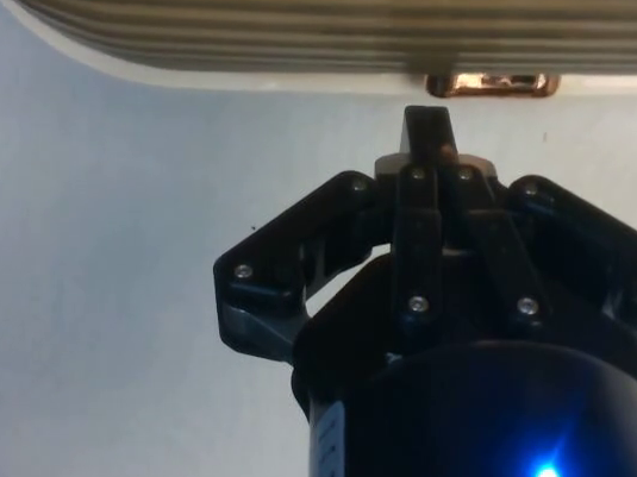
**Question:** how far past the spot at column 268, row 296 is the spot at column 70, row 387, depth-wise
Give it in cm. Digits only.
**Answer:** 35.2

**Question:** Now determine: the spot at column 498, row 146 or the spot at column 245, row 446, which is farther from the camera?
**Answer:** spot at column 245, row 446

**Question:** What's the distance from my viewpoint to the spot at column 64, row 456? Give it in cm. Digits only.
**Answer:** 53.3

